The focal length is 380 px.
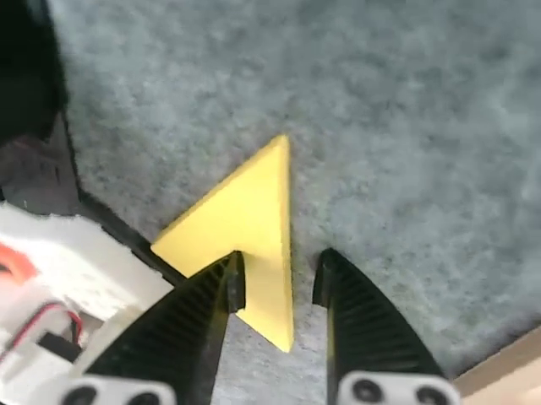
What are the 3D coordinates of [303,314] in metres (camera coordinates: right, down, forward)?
(0.015, 0.046, 0.154)

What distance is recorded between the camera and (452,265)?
11.2 centimetres

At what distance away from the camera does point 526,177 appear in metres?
0.09

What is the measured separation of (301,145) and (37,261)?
117 millimetres

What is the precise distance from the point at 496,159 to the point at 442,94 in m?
0.02

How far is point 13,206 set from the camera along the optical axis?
0.16 m

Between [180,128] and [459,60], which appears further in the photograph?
[180,128]

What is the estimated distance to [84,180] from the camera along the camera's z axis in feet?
0.45

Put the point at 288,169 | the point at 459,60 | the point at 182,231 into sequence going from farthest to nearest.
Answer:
the point at 182,231, the point at 288,169, the point at 459,60

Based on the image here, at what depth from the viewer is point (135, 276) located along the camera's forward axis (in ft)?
0.49

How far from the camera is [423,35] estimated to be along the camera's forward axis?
0.07m

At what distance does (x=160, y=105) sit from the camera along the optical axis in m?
0.10

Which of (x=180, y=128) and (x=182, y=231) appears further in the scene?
(x=182, y=231)

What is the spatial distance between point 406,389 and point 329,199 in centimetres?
5.2

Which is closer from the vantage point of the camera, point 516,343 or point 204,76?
point 204,76

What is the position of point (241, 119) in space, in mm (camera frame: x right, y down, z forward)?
(-6, -21, 100)

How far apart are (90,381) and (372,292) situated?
71 mm

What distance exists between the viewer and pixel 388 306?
0.10m

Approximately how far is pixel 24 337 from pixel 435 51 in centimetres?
17.0

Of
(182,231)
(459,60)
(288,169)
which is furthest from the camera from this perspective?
(182,231)

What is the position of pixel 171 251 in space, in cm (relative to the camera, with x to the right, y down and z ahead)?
(-3.6, 2.0, 14.6)

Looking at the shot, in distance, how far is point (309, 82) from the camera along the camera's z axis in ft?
0.29

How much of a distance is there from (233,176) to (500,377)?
0.362ft
